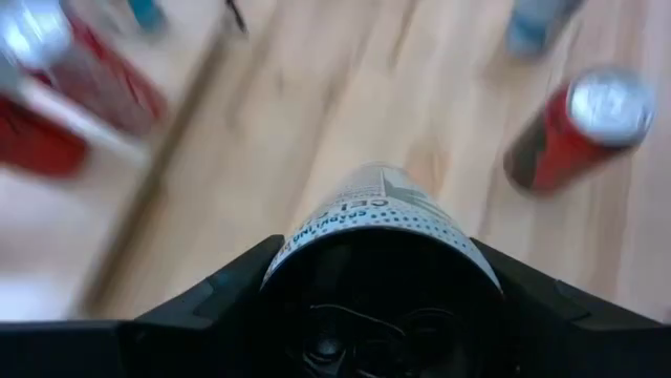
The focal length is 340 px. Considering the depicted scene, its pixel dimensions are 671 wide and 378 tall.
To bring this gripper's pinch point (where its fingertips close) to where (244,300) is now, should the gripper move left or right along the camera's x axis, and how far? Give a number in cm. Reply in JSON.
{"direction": "left", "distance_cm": 2.9}

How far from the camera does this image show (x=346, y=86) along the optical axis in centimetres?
39.7

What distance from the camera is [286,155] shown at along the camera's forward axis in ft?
1.25

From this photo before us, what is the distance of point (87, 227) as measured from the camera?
1.091 ft

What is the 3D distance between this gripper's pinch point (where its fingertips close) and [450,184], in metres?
0.26

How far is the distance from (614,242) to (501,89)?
187mm

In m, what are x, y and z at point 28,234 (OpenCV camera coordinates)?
(-0.310, 0.042, 0.336)

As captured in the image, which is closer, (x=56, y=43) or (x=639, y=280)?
(x=56, y=43)

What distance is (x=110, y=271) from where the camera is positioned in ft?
1.18

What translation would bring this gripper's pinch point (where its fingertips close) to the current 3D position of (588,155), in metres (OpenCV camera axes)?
(0.163, -0.044, 0.122)

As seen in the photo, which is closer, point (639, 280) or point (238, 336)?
point (238, 336)

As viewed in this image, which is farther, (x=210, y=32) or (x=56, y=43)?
(x=210, y=32)

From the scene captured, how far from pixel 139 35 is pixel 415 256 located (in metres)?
0.45

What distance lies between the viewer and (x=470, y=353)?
0.07 metres

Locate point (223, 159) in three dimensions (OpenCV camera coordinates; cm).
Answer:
(-13.1, -3.8, 38.7)

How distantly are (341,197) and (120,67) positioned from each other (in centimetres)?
29.3

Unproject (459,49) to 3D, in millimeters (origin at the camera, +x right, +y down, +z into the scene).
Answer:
(141, -166, 393)

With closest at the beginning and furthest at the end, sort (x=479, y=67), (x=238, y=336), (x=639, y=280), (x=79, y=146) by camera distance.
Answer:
(x=238, y=336) < (x=639, y=280) < (x=79, y=146) < (x=479, y=67)

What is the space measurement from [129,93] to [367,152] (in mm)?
234

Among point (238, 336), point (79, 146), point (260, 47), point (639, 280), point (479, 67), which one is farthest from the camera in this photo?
point (260, 47)

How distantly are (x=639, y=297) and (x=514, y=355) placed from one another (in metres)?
0.33

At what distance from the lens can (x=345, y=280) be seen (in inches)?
2.72

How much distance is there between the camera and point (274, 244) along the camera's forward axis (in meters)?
0.10

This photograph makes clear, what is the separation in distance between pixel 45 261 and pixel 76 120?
154 millimetres

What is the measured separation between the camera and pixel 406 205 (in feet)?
0.27

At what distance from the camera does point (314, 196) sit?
0.36 metres

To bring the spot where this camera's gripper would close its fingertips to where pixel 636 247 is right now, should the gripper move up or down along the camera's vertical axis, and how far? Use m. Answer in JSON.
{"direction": "down", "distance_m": 0.032}
